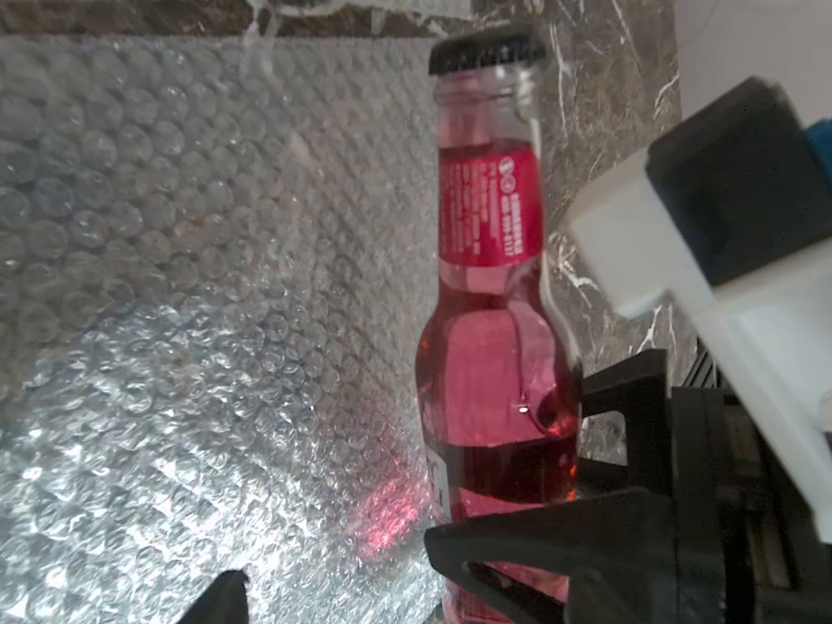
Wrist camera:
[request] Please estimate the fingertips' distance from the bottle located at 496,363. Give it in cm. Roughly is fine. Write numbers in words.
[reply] Six centimetres.
